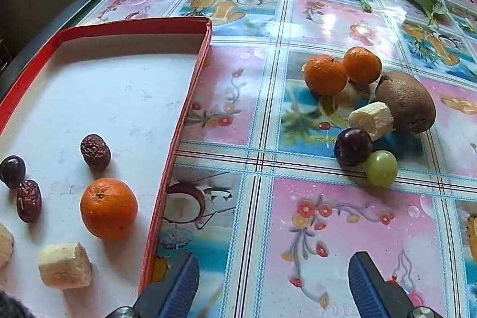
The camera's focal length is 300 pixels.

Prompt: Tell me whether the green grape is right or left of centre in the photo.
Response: Right.

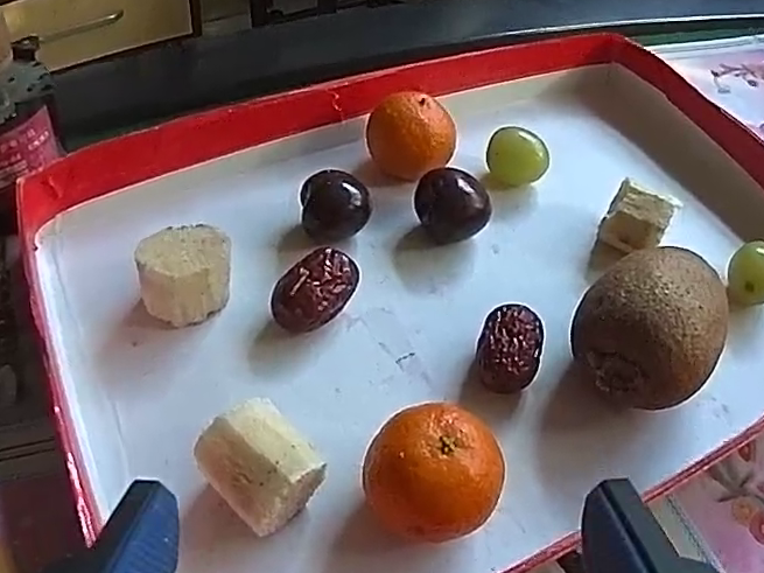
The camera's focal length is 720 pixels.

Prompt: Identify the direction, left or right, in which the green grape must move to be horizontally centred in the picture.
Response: Left.

